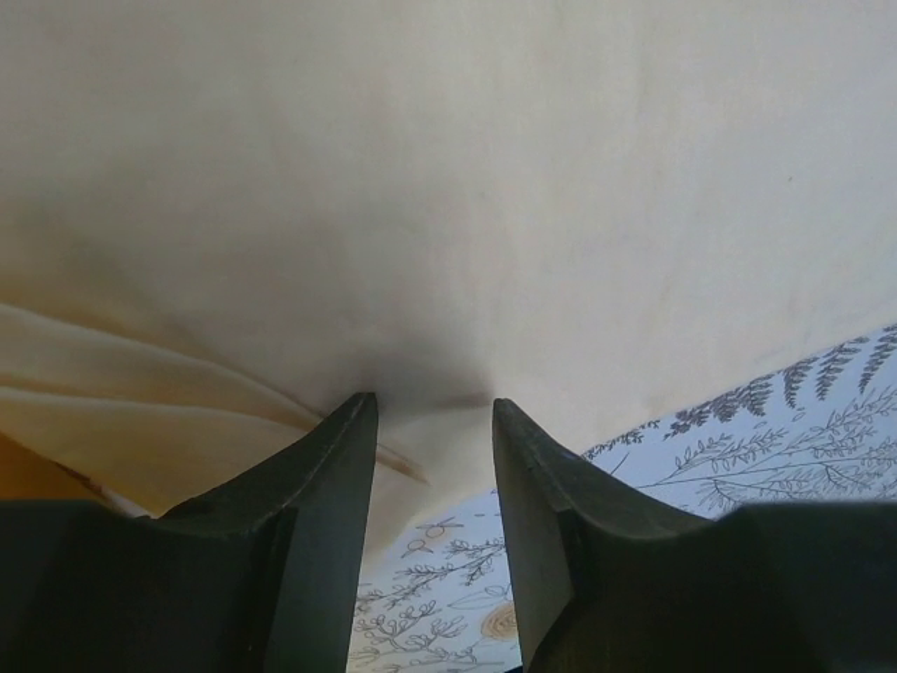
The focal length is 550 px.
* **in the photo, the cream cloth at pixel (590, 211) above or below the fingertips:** above
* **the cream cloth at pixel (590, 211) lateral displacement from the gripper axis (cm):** 3.7 right
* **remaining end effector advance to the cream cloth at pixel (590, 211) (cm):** 2.5
